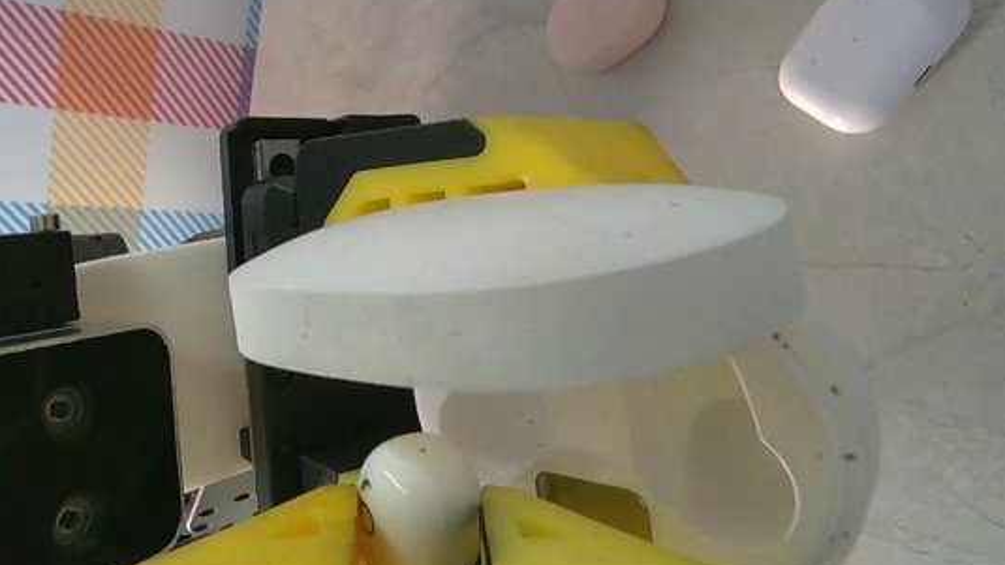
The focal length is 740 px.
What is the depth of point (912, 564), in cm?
25.9
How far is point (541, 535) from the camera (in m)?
0.08
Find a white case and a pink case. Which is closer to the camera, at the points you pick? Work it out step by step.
White case: at (874, 40), depth ≈ 25.4 cm
Pink case: at (605, 12), depth ≈ 34.3 cm
Compare the depths: 25.4 < 34.3
Answer: white case
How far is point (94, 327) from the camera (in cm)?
12.4
